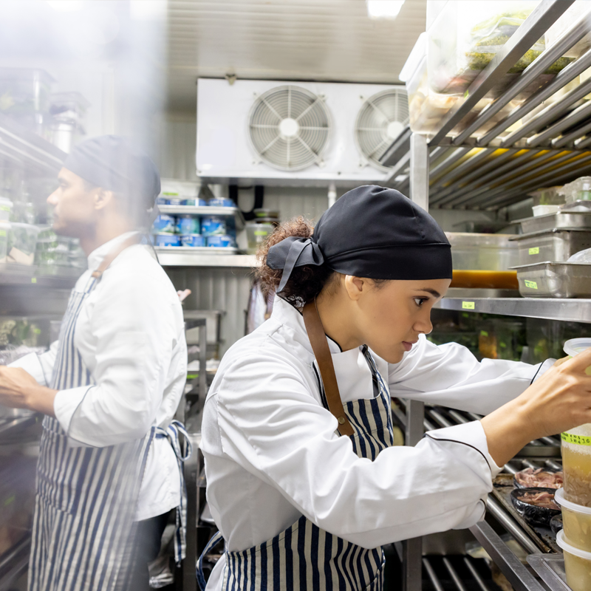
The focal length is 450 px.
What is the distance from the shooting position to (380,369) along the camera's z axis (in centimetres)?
125

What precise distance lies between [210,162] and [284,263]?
192 centimetres

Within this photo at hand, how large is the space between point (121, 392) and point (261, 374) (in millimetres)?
530

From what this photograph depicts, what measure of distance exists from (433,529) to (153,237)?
84.9 inches

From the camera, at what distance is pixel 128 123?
122 cm

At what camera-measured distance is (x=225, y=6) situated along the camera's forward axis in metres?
2.16

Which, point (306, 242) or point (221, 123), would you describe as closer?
point (306, 242)

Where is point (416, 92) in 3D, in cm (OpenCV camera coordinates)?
(37, -62, 139)

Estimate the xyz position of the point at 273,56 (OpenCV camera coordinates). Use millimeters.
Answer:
(-125, -1371, 2582)

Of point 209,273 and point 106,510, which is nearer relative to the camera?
point 106,510

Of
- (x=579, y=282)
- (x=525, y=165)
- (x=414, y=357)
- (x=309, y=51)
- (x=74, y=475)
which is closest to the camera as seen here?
(x=579, y=282)

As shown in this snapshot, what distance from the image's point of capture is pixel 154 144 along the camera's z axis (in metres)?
1.65

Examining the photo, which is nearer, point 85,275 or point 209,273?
point 85,275

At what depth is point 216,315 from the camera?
2.95 m

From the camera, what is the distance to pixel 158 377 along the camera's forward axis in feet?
4.46

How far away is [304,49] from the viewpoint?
252 centimetres

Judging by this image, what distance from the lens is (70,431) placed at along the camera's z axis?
1.00 m

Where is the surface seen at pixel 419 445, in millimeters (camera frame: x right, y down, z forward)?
(206, 250, 751)

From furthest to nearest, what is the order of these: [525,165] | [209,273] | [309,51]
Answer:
[209,273] → [309,51] → [525,165]

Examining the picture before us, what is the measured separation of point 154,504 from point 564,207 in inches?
58.2

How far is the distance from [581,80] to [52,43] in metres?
1.08

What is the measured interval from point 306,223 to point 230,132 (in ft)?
5.69

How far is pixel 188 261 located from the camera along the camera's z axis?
2.59 meters
